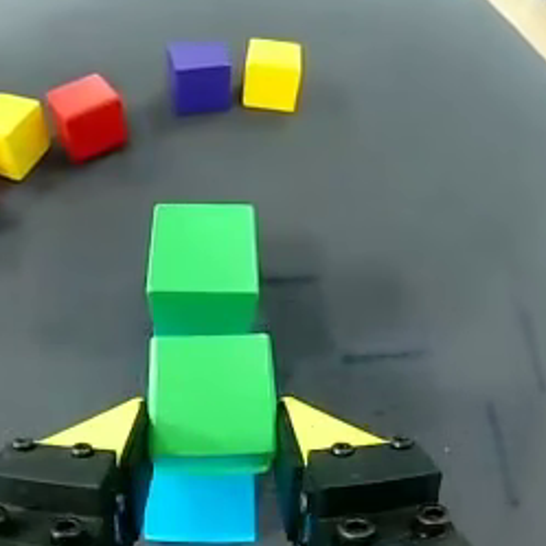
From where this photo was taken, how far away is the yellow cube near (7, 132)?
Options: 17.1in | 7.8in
7.8in
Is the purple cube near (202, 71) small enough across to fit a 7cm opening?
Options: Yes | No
Yes
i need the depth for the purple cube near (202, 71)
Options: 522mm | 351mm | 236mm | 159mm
236mm
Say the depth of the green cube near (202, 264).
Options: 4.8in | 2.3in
4.8in
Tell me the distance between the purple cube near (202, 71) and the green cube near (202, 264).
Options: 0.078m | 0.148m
0.148m
